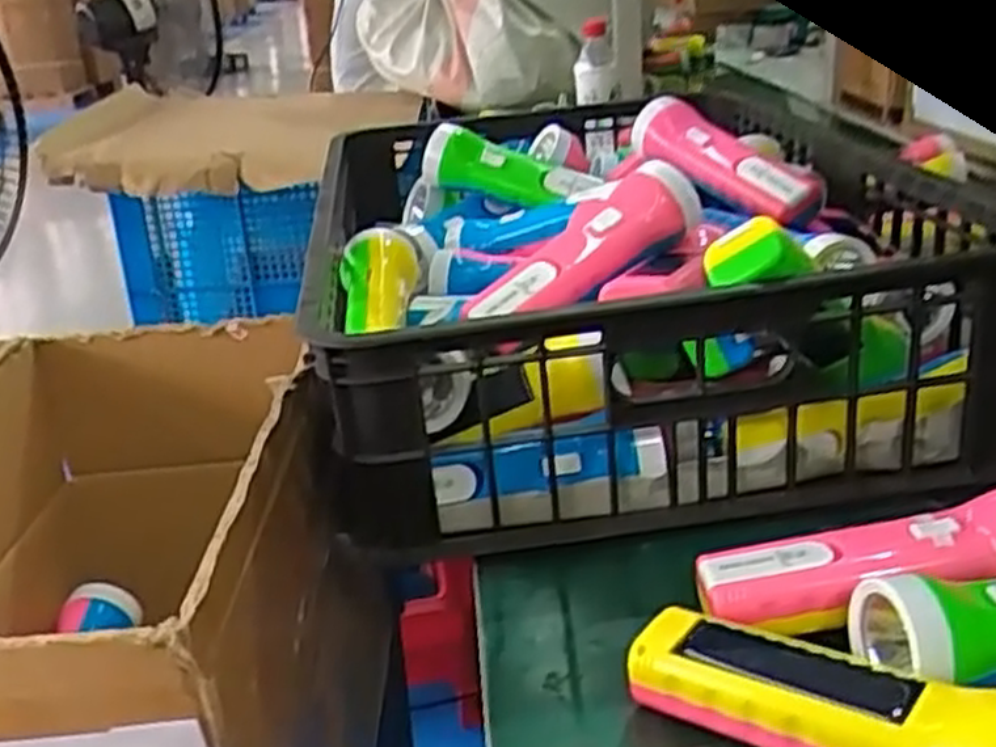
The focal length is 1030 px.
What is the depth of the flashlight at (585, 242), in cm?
62.4
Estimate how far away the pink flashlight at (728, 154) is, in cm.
76.2
